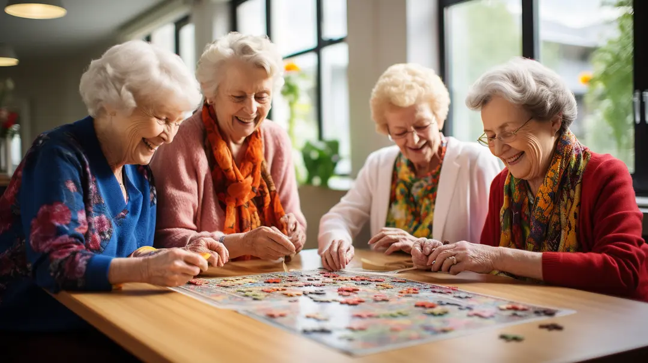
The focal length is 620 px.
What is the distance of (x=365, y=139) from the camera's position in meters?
4.42

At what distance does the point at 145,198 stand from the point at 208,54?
74 centimetres

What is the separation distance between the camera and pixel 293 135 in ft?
17.8

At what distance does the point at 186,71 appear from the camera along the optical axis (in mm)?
2084

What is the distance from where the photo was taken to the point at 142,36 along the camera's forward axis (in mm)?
7336

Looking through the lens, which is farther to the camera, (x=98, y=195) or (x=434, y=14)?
(x=434, y=14)

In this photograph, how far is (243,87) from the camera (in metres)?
2.64

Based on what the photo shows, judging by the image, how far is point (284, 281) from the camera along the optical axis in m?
1.98

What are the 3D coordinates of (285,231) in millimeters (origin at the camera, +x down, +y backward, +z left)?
(213, -2623, 161)

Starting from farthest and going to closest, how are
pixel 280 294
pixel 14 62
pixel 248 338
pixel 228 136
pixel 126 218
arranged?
pixel 14 62
pixel 228 136
pixel 126 218
pixel 280 294
pixel 248 338

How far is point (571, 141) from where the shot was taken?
214 cm

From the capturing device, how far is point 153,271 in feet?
5.86

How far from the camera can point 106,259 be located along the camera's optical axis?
179 cm

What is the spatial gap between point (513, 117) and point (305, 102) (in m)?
3.64

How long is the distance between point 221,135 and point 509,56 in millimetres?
2003

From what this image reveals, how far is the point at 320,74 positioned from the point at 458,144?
284cm

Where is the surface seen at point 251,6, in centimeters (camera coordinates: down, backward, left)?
(-193, -683, 80)

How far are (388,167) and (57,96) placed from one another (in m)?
4.13

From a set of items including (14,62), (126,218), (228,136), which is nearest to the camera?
(126,218)

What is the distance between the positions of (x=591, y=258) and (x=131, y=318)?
131 cm

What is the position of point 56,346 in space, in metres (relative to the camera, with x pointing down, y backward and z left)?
(0.51, -1.90, 0.82)

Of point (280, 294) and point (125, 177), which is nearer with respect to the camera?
point (280, 294)

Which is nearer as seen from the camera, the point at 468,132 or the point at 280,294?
the point at 280,294
